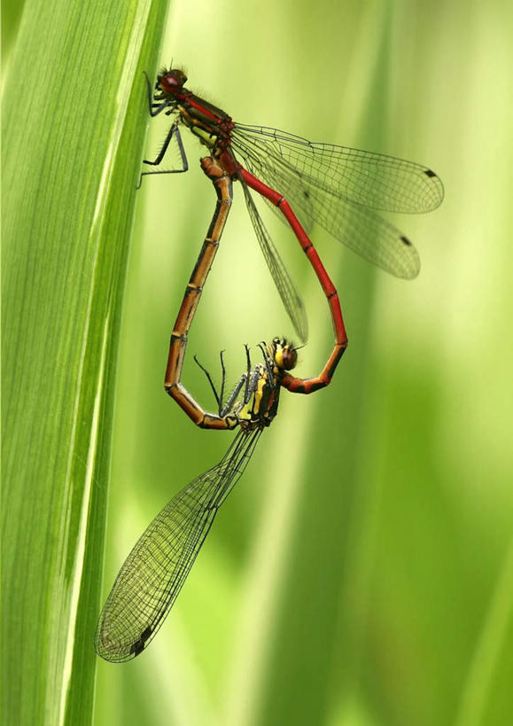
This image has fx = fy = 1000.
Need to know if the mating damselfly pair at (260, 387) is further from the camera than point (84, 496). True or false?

True.

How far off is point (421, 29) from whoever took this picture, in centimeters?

9.6 cm.

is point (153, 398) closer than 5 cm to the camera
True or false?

False.

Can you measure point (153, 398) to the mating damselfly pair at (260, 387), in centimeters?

0.9 cm.

